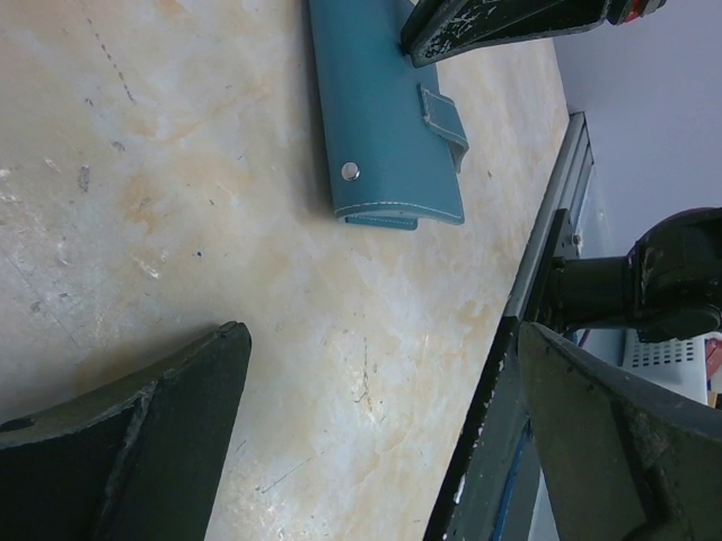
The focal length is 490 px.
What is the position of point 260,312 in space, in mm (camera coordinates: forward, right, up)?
(164, -34, -14)

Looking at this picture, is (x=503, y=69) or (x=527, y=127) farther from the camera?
(x=527, y=127)

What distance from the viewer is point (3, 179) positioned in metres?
0.107

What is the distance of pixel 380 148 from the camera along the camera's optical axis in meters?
0.179

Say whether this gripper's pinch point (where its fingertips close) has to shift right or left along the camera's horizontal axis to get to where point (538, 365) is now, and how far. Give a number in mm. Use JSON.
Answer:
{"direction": "right", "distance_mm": 41}

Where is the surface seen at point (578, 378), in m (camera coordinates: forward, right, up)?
(0.100, 0.046, -0.023)

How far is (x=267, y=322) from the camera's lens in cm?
16.7

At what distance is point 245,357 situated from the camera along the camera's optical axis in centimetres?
14.9

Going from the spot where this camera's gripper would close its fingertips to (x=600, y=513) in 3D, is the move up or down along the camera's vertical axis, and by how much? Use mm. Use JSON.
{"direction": "down", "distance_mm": 27}

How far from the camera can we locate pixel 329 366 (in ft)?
0.630

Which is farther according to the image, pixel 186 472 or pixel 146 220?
pixel 146 220

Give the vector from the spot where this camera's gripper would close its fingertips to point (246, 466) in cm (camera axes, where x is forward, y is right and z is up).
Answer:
(0.7, -4.2, -4.3)

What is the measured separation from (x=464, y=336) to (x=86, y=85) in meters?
0.232

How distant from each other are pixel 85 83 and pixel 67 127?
0.50 inches

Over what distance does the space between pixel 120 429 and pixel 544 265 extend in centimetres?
39.1

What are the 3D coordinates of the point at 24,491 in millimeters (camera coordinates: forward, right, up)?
(58, -40, -26)

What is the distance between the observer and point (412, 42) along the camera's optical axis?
0.654ft

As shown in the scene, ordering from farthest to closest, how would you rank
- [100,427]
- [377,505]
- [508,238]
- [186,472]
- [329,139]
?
[508,238] > [377,505] > [329,139] > [186,472] > [100,427]

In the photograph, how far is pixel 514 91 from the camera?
402 mm

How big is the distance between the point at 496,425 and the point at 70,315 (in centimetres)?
27.7

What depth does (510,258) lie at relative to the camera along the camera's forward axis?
1.208 ft

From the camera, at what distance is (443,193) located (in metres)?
0.211

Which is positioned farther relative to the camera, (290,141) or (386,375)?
(386,375)

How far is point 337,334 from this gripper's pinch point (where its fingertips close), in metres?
0.050

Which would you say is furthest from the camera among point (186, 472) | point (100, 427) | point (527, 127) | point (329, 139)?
point (527, 127)

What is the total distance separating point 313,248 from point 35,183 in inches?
3.71

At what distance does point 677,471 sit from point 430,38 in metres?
0.177
